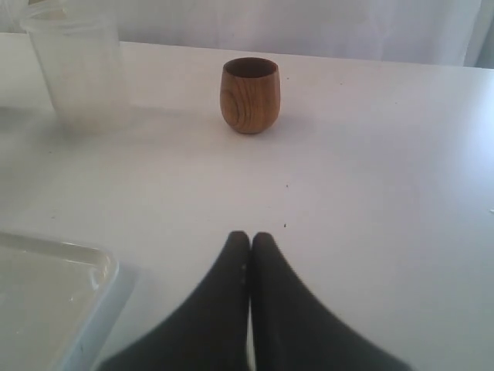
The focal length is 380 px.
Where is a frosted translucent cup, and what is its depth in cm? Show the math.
Location: (78, 69)
Edge pixels: (42, 72), (121, 55)
Size in pixels = sqrt((121 - 42)^2 + (72 - 55)^2) = 81 px
Real size ≈ 9.7 cm
Depth = focal length * real size / size in pixels = 380 * 9.7 / 81 = 45.5 cm
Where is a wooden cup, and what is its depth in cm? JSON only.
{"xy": [250, 93], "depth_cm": 47.0}
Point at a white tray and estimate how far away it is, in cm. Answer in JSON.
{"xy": [46, 302], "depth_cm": 29.7}
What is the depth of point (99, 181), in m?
0.43
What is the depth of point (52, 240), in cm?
34.5
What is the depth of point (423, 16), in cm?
71.9
